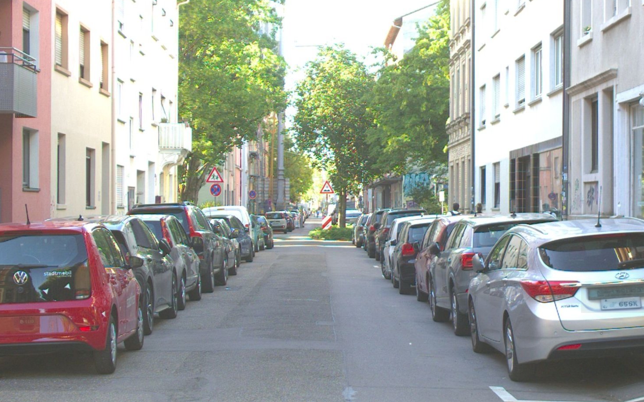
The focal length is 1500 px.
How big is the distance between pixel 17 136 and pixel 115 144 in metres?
14.1

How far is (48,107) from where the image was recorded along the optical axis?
3124cm

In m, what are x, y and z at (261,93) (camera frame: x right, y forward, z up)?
(-2.93, 72.49, 5.15)

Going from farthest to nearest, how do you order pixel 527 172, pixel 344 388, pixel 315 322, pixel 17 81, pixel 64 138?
pixel 527 172 → pixel 64 138 → pixel 17 81 → pixel 315 322 → pixel 344 388

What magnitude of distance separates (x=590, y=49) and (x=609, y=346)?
19375 millimetres

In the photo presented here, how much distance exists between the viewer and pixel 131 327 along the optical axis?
14.6m

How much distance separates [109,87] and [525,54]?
1192cm

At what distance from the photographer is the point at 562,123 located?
3559 cm

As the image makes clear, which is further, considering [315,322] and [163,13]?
[163,13]

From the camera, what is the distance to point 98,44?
41859 mm

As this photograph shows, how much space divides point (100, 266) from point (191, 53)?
5379 centimetres

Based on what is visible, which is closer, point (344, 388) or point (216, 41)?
point (344, 388)

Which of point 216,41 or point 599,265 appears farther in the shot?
point 216,41

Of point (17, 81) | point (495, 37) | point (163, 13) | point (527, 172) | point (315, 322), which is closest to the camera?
point (315, 322)

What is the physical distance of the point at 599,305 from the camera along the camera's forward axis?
13.2 m

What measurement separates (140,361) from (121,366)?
52.3 inches

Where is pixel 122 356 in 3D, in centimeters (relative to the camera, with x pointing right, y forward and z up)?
(-189, 1423, -147)

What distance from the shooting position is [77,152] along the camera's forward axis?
38.3 meters

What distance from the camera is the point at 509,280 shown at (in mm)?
15037

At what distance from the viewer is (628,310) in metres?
13.1

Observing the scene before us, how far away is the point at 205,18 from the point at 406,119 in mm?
10789

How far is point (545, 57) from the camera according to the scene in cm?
3895

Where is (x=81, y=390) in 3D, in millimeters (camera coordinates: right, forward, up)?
(-2122, 13253, -1669)
